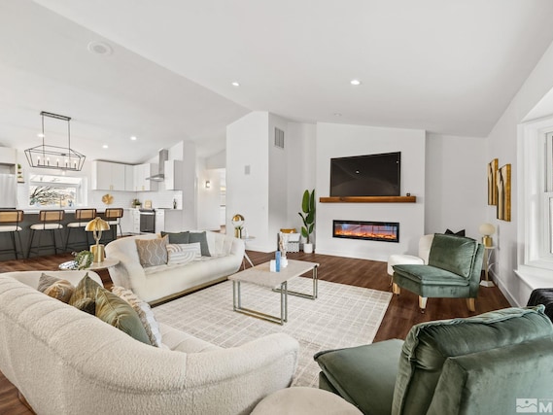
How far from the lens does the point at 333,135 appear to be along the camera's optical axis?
20.8ft

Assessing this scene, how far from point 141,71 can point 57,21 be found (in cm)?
127

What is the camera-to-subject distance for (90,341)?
90cm

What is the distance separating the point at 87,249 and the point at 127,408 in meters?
6.42

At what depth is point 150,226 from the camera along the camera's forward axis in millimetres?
8227

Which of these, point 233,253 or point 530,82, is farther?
point 233,253

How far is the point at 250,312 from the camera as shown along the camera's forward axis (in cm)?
299

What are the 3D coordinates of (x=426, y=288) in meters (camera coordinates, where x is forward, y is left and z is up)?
(3.02, -1.62, -0.88)

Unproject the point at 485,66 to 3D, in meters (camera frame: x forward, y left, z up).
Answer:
(2.50, -1.86, 1.26)

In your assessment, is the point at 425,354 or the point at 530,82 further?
the point at 530,82

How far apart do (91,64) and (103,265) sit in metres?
3.29

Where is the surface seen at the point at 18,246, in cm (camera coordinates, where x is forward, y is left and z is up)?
(487, 488, -74)

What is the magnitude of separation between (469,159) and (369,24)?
172 inches

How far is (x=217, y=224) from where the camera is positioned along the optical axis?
10.7m

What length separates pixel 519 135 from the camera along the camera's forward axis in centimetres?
306

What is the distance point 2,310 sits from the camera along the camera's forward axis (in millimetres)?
1201

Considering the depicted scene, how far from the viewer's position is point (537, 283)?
262 cm

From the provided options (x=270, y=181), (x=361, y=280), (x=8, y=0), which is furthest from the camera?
(x=270, y=181)

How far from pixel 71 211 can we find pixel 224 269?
4259mm

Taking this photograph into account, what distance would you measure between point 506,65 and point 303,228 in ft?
15.5

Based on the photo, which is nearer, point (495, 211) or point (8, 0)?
point (8, 0)

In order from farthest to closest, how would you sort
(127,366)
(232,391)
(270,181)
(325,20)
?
(270,181) → (325,20) → (232,391) → (127,366)

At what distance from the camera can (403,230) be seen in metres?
5.57
